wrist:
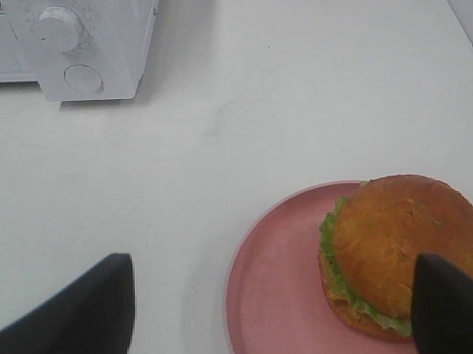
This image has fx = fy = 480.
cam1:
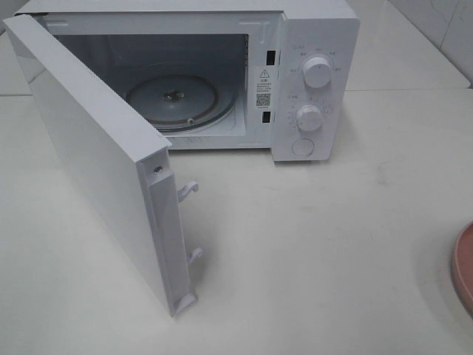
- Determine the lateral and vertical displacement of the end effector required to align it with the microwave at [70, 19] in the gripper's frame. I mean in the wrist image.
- Shift 174 millimetres left and 35 millimetres up.
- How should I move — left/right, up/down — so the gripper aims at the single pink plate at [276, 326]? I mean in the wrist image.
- It needs 5 millimetres right and 170 millimetres down.
